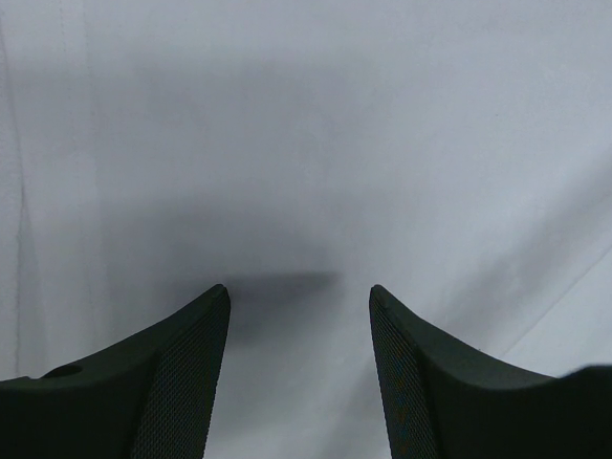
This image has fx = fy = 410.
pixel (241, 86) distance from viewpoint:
14.1 centimeters
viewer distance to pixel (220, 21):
13.5 centimeters
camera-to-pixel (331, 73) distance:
14.8 centimeters
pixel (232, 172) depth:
14.5 centimeters
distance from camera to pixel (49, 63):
12.4 centimeters
